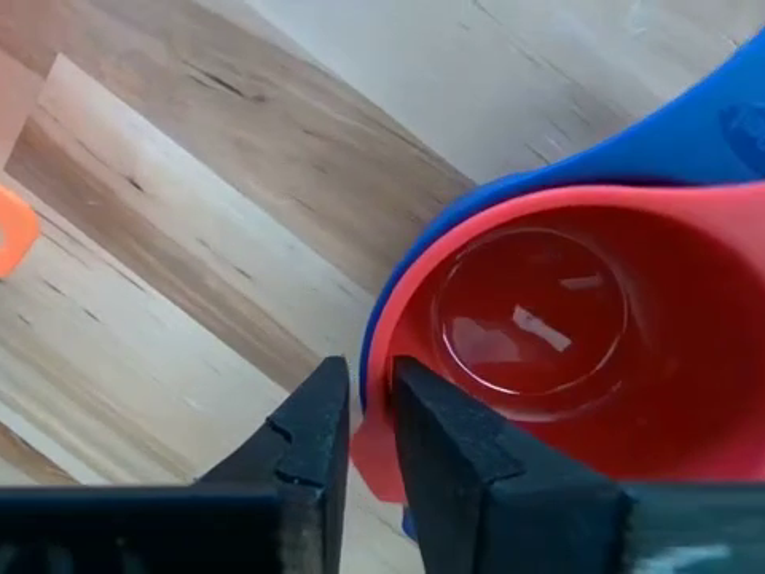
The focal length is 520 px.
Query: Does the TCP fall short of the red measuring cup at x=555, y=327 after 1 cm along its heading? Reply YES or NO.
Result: YES.
